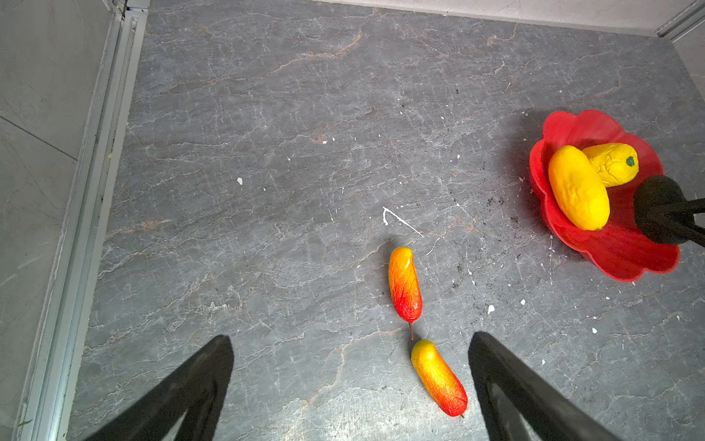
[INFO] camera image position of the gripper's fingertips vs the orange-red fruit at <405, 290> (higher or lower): Lower
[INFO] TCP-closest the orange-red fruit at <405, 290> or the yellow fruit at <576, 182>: The orange-red fruit
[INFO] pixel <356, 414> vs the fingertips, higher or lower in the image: Lower
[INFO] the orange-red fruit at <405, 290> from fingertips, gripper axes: Right 6.7 cm; down 12.3 cm; forward 16.4 cm
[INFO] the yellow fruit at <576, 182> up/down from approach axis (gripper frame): Down 3.6 cm
